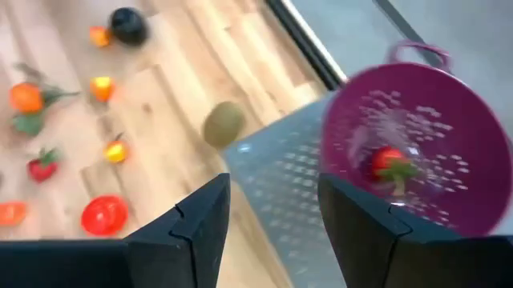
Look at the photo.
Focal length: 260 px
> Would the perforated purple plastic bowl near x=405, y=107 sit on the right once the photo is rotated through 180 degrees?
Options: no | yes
no
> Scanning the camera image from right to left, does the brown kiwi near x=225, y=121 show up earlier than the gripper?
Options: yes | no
no
